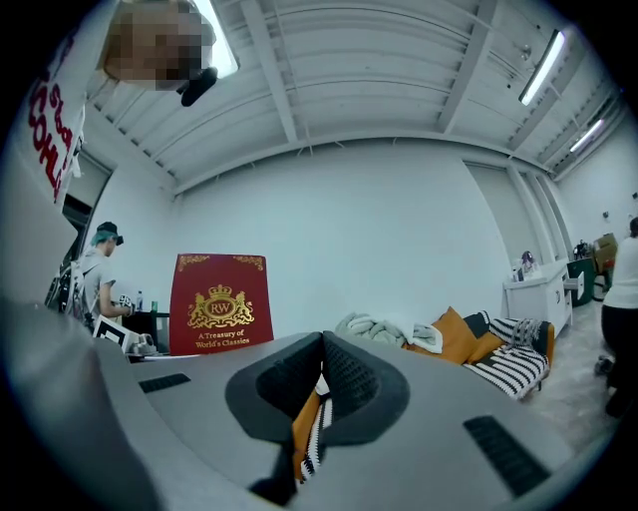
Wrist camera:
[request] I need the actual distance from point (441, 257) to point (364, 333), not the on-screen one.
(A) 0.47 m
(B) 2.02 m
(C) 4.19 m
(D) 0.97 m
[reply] D
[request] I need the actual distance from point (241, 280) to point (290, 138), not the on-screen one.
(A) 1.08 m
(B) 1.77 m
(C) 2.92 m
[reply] B
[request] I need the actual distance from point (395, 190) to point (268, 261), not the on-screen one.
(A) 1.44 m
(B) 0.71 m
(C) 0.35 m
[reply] A
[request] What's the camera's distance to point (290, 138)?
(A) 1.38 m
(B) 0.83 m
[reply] A
